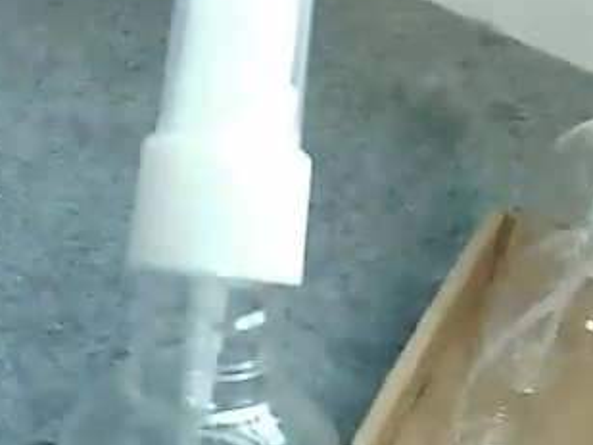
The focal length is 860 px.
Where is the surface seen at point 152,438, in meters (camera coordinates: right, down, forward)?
(-0.020, 0.031, 0.120)

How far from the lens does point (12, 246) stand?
32.1 cm

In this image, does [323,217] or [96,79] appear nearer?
[323,217]

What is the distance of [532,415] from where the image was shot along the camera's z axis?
0.287m

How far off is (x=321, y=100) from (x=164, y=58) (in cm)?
7.9

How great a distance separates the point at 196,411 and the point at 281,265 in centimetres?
2.4

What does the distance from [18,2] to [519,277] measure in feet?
1.024

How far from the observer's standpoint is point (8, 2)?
43.9 cm

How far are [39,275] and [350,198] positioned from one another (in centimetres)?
12.9

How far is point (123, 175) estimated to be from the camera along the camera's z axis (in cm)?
35.6

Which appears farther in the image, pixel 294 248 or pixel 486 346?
pixel 486 346

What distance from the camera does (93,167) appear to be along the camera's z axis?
1.172 ft

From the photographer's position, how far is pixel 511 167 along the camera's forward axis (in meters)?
0.384

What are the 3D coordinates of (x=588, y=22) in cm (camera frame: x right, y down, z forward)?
(13.7, -9.4, 43.6)

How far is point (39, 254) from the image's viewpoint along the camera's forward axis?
0.320m

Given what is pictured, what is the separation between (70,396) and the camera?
0.275 meters

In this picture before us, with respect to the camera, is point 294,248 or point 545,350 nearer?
point 294,248
